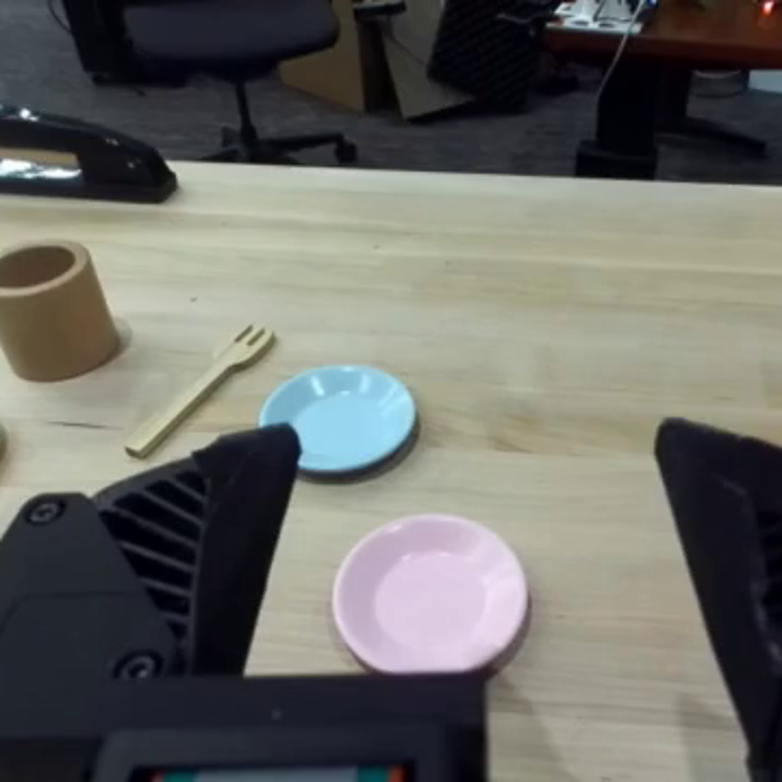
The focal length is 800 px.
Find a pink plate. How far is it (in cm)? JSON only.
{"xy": [429, 591], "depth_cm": 32.7}
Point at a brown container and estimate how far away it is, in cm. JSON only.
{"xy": [44, 309], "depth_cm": 41.6}
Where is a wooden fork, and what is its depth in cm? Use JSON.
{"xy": [203, 389], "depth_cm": 42.9}
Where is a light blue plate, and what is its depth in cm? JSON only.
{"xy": [337, 418], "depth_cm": 41.0}
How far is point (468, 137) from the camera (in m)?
2.786
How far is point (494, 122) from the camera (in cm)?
288.9
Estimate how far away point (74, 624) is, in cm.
12.1
